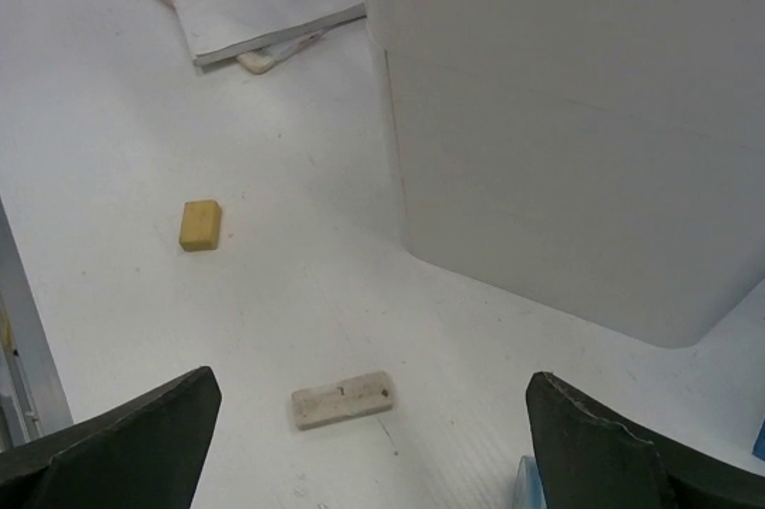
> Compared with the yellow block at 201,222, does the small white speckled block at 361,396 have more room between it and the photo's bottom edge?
no
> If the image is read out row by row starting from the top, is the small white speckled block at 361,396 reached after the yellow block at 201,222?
yes
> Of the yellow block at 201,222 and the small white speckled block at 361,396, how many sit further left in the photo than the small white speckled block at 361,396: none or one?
one
